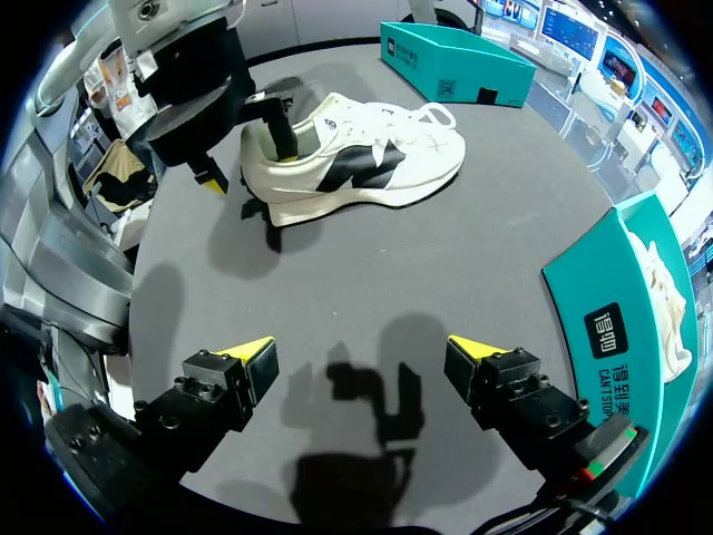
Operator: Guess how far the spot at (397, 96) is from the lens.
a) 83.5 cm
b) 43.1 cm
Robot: b
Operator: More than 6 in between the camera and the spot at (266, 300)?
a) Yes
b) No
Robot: a
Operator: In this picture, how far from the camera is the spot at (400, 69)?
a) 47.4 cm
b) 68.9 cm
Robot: a
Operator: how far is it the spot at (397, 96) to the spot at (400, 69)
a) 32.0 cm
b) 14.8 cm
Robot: b
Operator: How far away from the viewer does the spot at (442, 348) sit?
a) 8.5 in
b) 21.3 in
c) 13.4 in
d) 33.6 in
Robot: a
